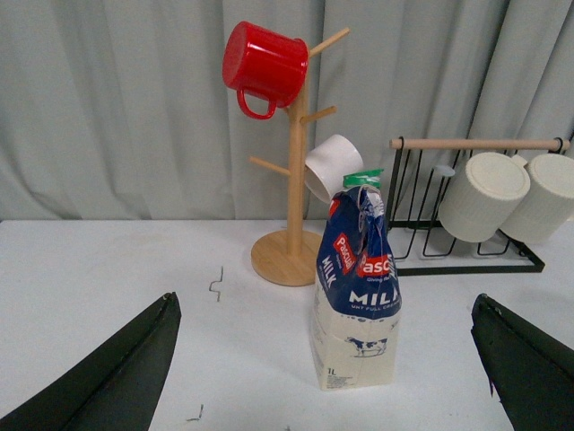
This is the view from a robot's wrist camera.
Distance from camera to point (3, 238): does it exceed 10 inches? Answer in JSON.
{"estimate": true}
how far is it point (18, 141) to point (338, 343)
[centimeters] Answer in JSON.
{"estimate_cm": 53.7}
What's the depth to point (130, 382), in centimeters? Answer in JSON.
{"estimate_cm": 7.5}
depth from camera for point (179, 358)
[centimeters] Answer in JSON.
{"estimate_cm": 39.0}
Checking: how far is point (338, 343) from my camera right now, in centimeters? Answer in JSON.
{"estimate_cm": 31.8}
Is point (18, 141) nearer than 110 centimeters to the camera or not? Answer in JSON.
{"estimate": true}
